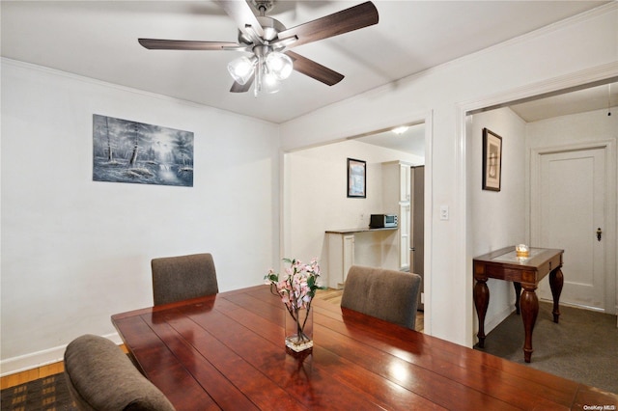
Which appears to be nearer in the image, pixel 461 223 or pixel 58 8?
pixel 58 8

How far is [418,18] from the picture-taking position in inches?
71.3

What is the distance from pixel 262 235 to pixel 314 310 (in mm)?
2394

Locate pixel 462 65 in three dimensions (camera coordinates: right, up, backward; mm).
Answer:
(1192, 1094, -2285)

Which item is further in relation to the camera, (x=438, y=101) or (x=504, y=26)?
(x=438, y=101)

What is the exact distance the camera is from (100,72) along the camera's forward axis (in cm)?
254

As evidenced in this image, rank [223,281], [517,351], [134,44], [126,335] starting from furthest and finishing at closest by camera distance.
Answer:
[223,281] > [517,351] > [134,44] > [126,335]

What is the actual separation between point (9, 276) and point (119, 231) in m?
0.80

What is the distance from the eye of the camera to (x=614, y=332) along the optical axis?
3023 mm

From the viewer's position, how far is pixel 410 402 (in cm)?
84

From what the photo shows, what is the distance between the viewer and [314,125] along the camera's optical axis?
3.58m

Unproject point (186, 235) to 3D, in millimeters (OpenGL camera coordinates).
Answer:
(-1339, -333, -3217)

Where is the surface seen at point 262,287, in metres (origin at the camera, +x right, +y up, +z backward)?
(-0.33, -0.58, -2.06)

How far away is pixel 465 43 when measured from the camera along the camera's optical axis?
6.88 feet

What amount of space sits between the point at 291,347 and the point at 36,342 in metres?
2.54

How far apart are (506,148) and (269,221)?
3095 millimetres

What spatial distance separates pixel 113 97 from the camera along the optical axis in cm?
277

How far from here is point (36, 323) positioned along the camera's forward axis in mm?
2398

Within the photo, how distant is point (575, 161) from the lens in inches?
152

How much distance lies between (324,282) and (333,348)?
141 inches

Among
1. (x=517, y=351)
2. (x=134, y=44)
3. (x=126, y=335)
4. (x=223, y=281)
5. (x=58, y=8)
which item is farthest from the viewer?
(x=223, y=281)

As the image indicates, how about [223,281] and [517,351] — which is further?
[223,281]

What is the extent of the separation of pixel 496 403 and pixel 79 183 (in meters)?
3.20
